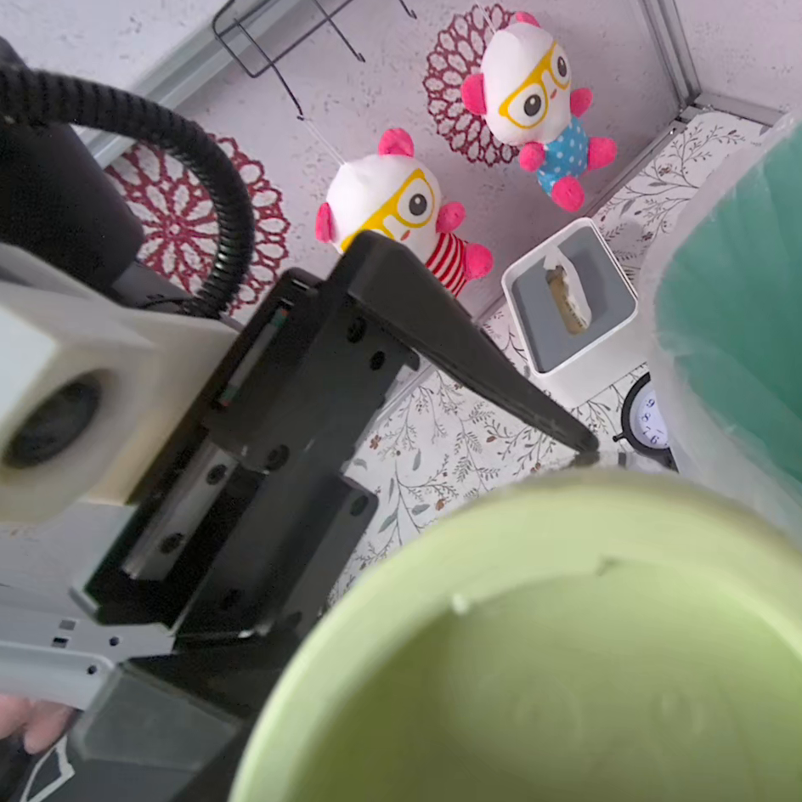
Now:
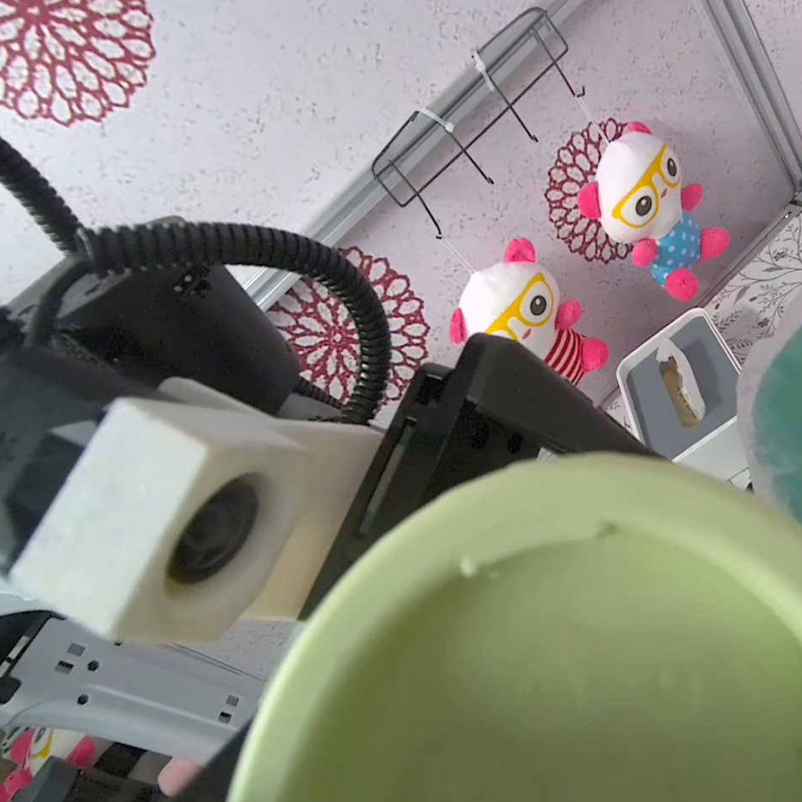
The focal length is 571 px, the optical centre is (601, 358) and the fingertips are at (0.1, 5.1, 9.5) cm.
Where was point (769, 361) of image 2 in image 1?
[670, 254]
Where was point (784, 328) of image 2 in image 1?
[680, 228]
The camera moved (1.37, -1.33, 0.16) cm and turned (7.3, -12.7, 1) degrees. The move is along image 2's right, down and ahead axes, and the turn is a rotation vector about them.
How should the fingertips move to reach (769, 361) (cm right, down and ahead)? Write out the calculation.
Match in image 1: (670, 254)
Lens distortion: small, but non-square pixels can throw off triangulation
Depth ≈ 24.3 cm
Right of the camera = (x − centre x) × depth ÷ focal length = (769 − 601) × 24.3 ÷ 571 = 7.1 cm
Down from the camera = (y − centre y) × depth ÷ focal length = (361 − 358) × 24.3 ÷ 571 = 0.1 cm
From the fingertips = (right, down, depth) − fingertips = (7.1, 0.1, 24.3) − (0.1, 5.1, 9.5) = (7.0, -5.0, 14.8) cm
Would the fingertips close on that exact spot? no
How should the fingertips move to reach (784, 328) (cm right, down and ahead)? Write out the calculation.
Match in image 1: (680, 228)
Lens distortion: small, but non-square pixels can throw off triangulation
Depth ≈ 25.1 cm
Right of the camera = (x − centre x) × depth ÷ focal length = (784 − 601) × 25.1 ÷ 571 = 8.0 cm
Down from the camera = (y − centre y) × depth ÷ focal length = (328 − 358) × 25.1 ÷ 571 = -1.3 cm
From the fingertips = (right, down, depth) − fingertips = (8.0, -1.3, 25.1) − (0.1, 5.1, 9.5) = (7.9, -6.4, 15.6) cm
Would the fingertips close on that exact spot? no
